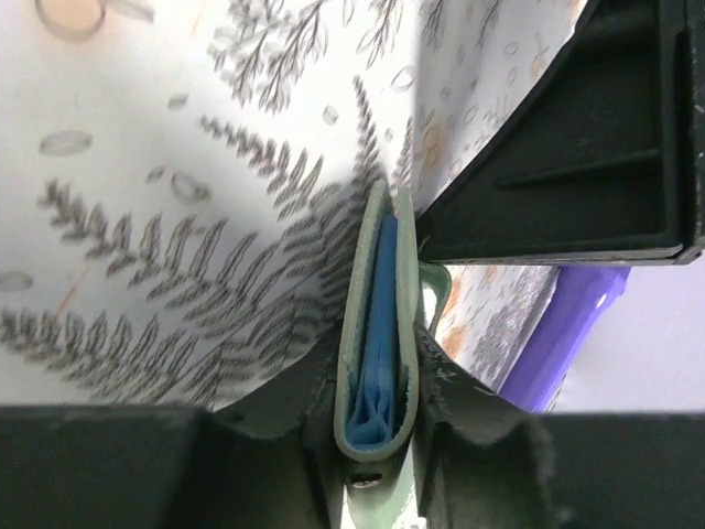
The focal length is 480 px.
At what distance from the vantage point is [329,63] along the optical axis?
10.8cm

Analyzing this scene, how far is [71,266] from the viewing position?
0.08 meters

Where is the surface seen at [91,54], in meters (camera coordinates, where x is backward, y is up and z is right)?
(-0.073, 0.031, -0.039)

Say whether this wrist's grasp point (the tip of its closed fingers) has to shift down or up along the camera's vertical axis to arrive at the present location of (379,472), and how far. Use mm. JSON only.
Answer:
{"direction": "down", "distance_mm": 20}

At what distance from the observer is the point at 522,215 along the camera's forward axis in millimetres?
140

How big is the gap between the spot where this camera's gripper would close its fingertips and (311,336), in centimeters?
2.1

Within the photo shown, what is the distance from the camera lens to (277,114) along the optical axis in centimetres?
10.2

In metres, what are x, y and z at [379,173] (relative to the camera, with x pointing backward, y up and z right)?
(-0.138, 0.026, 0.008)

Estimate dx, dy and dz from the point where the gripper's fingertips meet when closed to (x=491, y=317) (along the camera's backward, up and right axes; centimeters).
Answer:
(-12.5, -1.1, 7.4)

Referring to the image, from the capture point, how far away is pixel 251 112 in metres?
0.10

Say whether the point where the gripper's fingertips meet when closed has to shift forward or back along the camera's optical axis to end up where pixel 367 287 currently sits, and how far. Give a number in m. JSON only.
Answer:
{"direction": "back", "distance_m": 0.028}

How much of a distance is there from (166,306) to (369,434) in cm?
4.8

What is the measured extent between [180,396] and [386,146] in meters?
0.08

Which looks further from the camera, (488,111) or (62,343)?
(488,111)

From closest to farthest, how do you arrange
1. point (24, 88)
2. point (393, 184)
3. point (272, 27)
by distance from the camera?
point (24, 88) → point (272, 27) → point (393, 184)

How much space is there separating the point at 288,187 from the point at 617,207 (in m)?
0.09

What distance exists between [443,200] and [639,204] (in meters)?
0.06

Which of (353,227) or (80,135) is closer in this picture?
(80,135)

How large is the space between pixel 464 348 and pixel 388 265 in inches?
5.81

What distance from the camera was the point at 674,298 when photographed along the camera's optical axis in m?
0.49

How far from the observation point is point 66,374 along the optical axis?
3.47 inches

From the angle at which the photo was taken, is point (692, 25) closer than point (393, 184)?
Yes

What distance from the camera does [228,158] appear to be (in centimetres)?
9.7

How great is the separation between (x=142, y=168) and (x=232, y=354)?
52 mm

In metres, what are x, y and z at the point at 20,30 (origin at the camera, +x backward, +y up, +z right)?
(-0.066, 0.031, -0.044)

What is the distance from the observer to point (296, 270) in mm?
126

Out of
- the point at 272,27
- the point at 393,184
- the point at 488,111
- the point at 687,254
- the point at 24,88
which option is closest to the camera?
the point at 24,88
